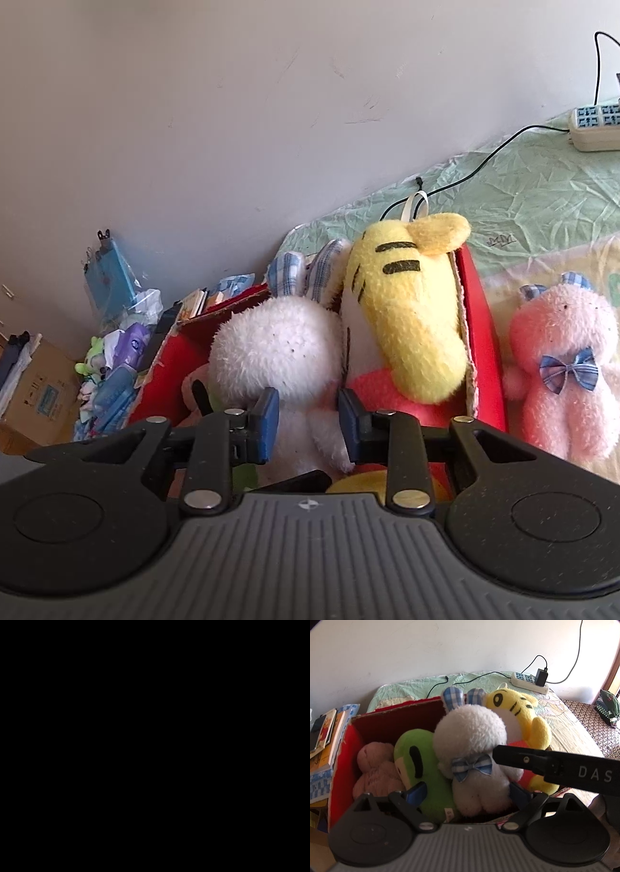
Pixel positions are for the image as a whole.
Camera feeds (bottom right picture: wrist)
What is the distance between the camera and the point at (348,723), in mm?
~174 mm

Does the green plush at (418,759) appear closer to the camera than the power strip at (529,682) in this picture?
yes

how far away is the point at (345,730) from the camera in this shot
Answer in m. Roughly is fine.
~0.16 m

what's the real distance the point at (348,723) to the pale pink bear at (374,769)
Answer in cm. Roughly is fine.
~9 cm

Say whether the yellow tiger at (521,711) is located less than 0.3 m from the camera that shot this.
yes

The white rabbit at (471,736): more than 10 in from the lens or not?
no

